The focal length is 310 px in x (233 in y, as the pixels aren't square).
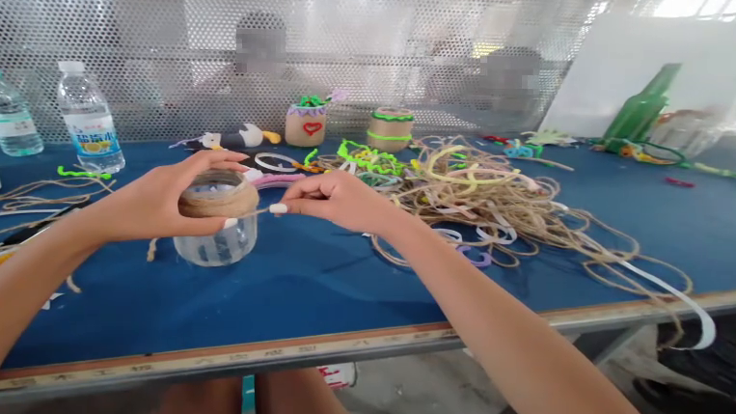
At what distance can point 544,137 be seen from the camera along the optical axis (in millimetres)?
991

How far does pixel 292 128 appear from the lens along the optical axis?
0.643m

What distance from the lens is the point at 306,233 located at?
14.74 inches

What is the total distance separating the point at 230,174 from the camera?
0.290 metres

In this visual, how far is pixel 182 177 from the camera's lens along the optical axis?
21.7 centimetres

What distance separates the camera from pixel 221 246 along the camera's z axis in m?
0.277

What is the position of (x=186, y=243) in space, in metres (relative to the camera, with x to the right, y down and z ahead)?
(-0.172, 0.050, 0.275)

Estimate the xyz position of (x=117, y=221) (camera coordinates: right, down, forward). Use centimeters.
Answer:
(-17.6, 1.7, 18.8)

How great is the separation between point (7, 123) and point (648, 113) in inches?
55.50

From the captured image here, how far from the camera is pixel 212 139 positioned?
58.7 centimetres

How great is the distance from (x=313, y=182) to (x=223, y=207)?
0.086m

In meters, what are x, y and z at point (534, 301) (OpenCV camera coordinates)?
(0.144, 0.110, 0.355)

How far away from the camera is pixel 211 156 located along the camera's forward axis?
0.237 meters

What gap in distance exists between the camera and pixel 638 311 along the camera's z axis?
39.1 cm

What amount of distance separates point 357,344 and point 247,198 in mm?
181

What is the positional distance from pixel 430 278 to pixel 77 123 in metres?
0.546
